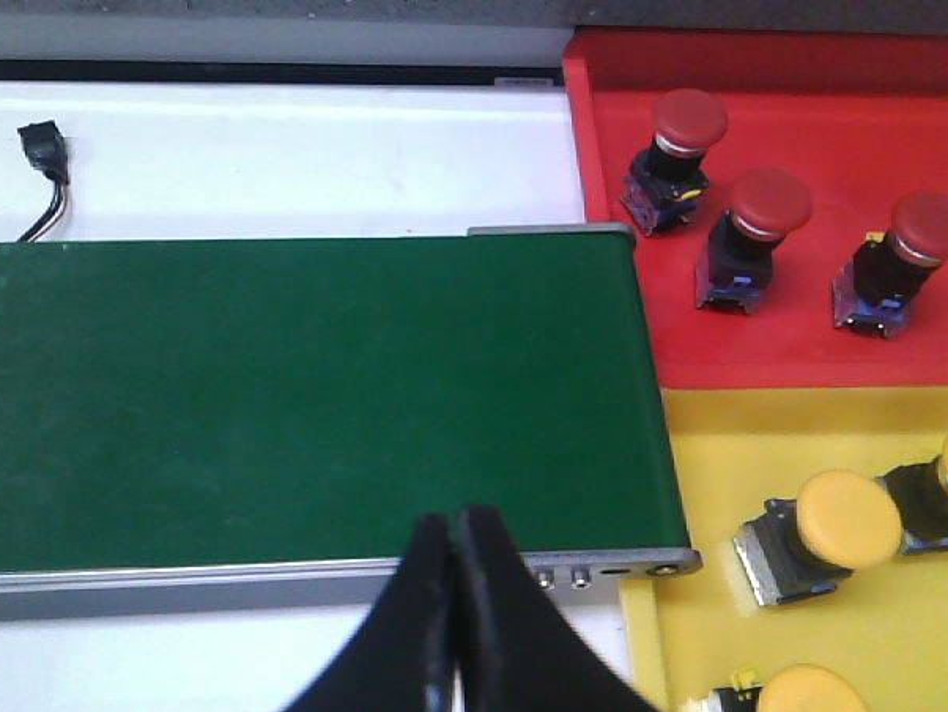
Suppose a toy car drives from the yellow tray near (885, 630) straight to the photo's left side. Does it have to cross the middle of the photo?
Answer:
yes
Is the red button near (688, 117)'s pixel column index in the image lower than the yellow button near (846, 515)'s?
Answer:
yes
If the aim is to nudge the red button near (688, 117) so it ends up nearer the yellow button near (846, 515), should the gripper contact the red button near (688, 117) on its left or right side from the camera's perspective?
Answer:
left
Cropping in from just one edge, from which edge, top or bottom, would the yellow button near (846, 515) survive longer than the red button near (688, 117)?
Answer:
top
